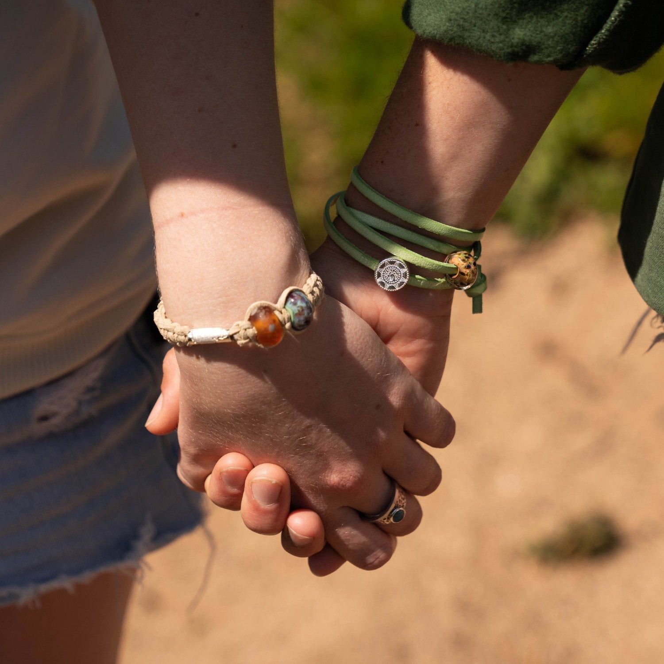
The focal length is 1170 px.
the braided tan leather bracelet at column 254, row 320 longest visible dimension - 2 in
